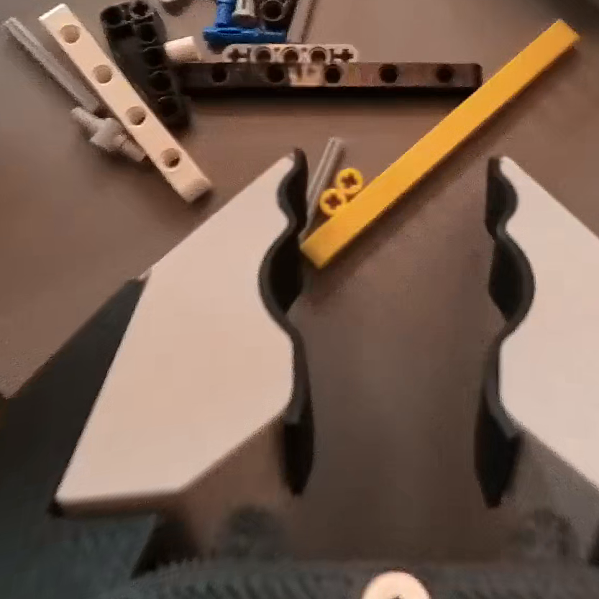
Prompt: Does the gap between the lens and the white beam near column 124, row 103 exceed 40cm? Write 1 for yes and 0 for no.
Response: 0

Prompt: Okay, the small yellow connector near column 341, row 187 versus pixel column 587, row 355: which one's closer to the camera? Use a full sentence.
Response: Of pixel column 587, row 355 and the small yellow connector near column 341, row 187, the one nearer the lens is pixel column 587, row 355.

